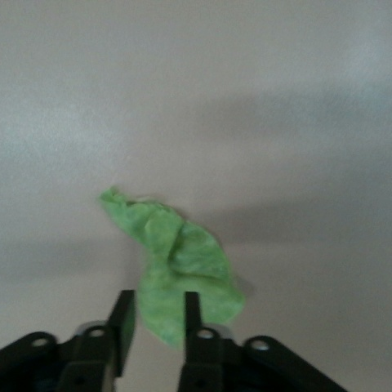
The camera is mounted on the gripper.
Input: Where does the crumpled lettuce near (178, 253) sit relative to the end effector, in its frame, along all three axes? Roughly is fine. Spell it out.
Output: Right ten millimetres; up seven millimetres; forward one hundred six millimetres.
